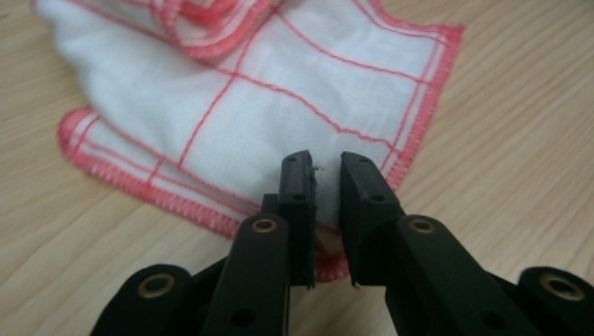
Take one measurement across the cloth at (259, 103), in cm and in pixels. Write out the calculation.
Physical size: about 16.9 cm
Edge pixels: (47, 20), (410, 162)
Size in pixels = sqrt((410 - 47)^2 + (162 - 20)^2) = 390 px
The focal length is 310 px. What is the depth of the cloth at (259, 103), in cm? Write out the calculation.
Depth = focal length * physical size / size in pixels = 310 * 16.9 / 390 = 13.4 cm
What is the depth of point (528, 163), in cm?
12.9
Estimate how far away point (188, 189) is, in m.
0.107
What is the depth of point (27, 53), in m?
0.162
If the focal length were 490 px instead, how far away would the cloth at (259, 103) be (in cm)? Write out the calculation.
Depth = focal length * physical size / size in pixels = 490 * 16.9 / 390 = 21.2 cm
